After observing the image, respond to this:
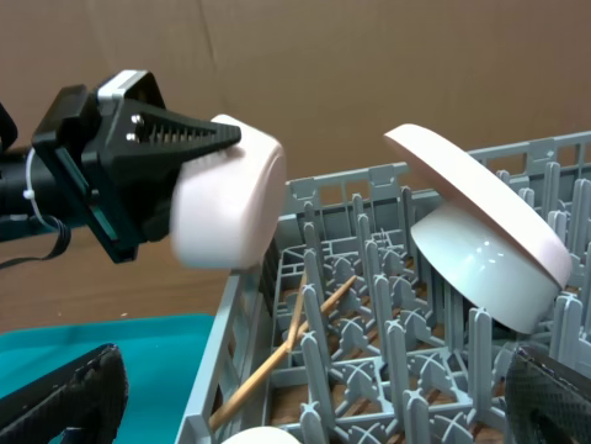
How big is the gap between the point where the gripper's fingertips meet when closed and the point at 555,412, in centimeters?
5.0

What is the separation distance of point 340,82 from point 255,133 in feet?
1.06

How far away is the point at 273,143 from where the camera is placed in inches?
10.21

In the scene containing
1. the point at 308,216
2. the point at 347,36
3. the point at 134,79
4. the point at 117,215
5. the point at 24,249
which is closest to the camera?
the point at 117,215

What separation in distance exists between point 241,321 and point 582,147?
0.43 metres

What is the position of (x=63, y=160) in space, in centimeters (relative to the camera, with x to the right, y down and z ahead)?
(-12.3, -3.2, 21.7)

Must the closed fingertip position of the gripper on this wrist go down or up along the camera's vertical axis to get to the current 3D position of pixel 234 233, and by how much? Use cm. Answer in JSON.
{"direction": "up", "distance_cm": 2.7}

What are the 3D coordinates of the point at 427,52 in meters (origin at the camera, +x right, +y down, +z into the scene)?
(0.175, -0.224, 0.518)

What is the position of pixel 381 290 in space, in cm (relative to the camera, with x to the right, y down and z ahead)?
(6.0, 4.8, 27.7)

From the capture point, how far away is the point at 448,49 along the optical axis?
51.4 centimetres

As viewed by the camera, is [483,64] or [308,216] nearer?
[308,216]

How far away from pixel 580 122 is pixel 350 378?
511 millimetres

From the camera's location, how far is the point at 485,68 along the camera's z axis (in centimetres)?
52.0

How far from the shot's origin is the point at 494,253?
253 millimetres

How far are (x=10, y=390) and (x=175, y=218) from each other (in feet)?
0.97

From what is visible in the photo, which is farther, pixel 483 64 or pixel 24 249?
pixel 24 249

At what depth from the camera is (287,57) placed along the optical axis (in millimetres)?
534

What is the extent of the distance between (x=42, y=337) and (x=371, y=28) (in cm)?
53.3

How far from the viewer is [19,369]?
415 mm

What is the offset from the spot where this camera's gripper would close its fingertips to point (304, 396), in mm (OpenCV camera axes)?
(3, 103, 220)

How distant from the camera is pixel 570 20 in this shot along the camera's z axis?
48.7cm

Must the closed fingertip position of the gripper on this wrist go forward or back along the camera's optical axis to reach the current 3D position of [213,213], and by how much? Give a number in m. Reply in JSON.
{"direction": "forward", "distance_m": 0.146}

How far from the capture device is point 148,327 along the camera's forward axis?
1.376 ft

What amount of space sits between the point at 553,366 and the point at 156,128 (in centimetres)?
23.0

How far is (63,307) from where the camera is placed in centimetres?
51.6

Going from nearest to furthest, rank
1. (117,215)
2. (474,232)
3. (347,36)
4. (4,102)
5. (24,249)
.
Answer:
(117,215)
(474,232)
(347,36)
(4,102)
(24,249)

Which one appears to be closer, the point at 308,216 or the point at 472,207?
the point at 472,207
